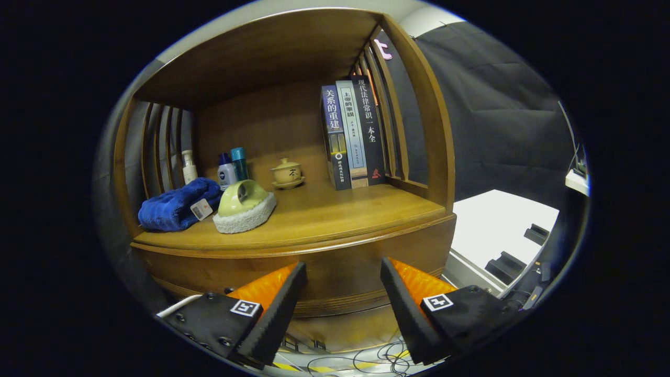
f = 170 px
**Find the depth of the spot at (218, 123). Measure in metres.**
I'd say 0.422 m.

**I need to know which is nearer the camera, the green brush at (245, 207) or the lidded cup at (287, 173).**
The green brush, I think.

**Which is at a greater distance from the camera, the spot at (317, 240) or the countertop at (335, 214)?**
The more distant is the countertop at (335, 214).

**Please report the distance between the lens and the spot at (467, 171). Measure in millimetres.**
The camera is 844 mm from the spot at (467, 171).

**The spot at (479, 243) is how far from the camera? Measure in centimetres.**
About 26.8 cm from the camera.

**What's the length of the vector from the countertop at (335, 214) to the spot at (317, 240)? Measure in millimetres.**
Around 60 mm, point to point.

